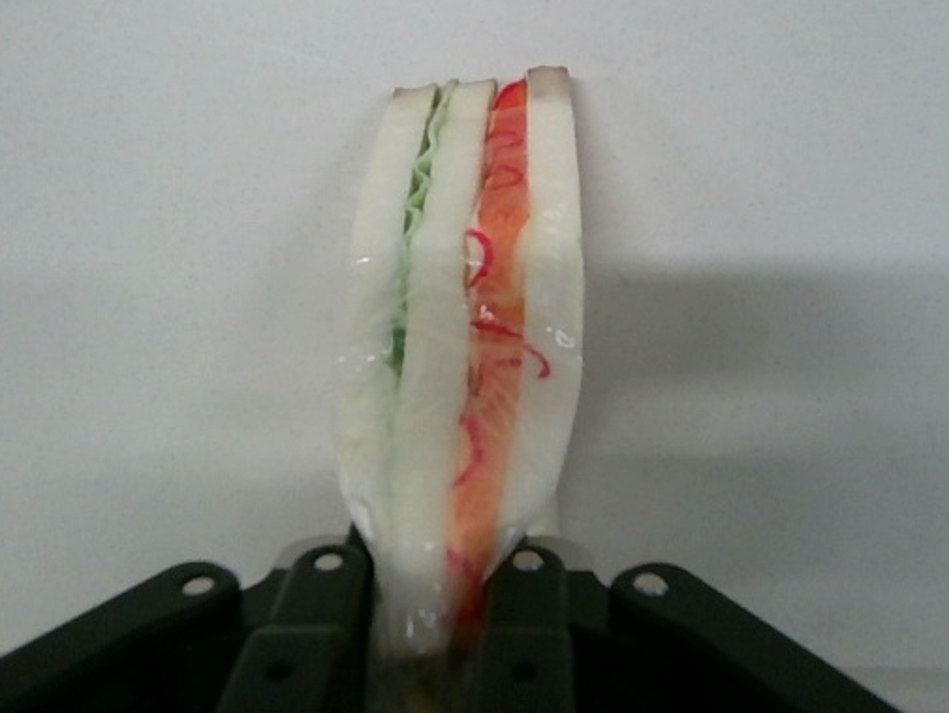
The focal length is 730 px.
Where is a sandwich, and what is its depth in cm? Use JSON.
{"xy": [461, 356], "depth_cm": 12.9}
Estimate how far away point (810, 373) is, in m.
0.206
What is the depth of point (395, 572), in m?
0.114
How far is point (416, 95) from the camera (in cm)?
19.2
